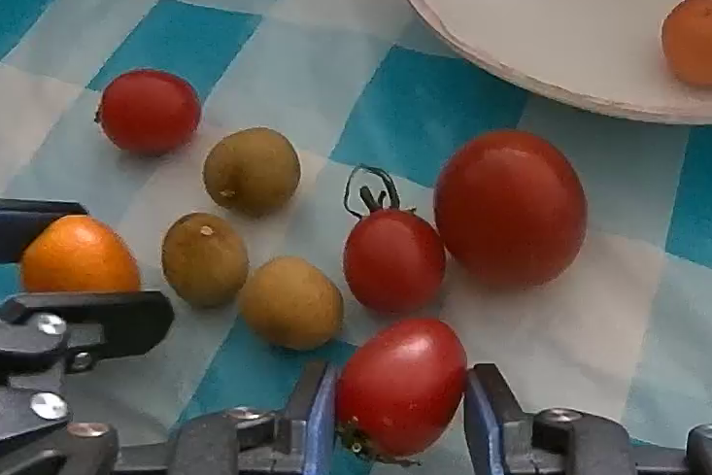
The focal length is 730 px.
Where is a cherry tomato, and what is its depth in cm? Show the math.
Pixel: (398, 389)
Edges: (391, 461), (410, 319)
Size in pixels = √((410 - 391)² + (461 - 319)²) = 143 px
True size ≈ 2.8 cm
Depth = focal length × true size / size in pixels = 730 × 2.8 / 143 = 14.3 cm
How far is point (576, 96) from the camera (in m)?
0.196
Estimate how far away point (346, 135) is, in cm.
24.0
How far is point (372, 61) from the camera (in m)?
0.258
